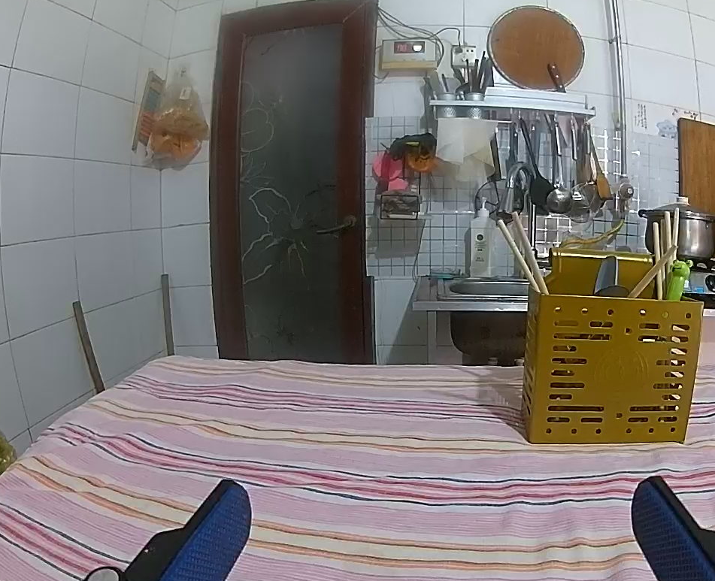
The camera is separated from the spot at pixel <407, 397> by 47.2 cm.
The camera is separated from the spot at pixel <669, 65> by 142.8 cm.
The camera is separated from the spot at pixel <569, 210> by 148.8 cm.
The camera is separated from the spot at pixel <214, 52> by 172.1 cm.
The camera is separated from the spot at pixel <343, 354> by 181.1 cm.
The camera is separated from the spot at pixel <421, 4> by 156.9 cm.
